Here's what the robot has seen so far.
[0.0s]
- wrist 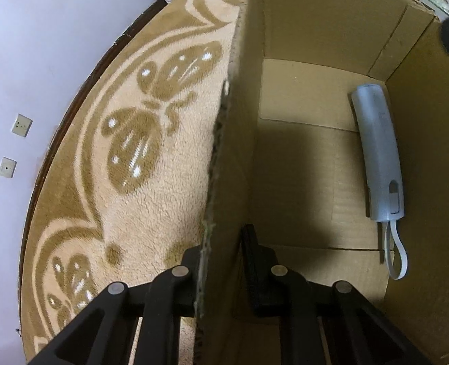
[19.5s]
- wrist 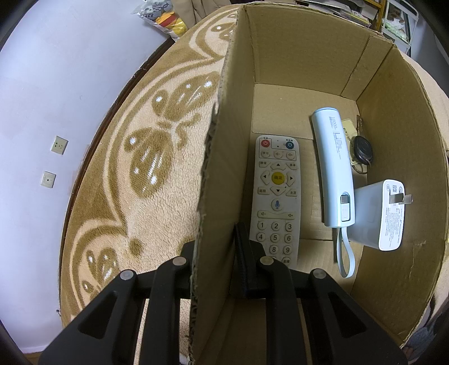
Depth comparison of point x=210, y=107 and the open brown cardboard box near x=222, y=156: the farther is point x=210, y=107.
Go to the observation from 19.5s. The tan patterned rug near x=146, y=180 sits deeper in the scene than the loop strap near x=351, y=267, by 0.11 m.
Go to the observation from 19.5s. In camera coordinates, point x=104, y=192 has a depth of 0.22 m.
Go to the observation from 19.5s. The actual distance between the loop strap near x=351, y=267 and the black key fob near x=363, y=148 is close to 0.11 m.
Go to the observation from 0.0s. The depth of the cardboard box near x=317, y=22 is 0.12 m.
